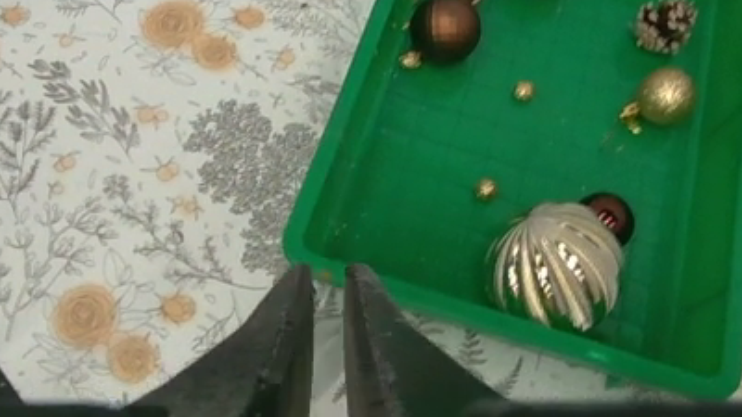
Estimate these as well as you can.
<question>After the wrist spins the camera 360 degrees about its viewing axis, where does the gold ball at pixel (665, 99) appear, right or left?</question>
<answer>right</answer>
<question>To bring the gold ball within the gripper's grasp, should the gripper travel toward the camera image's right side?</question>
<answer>yes</answer>
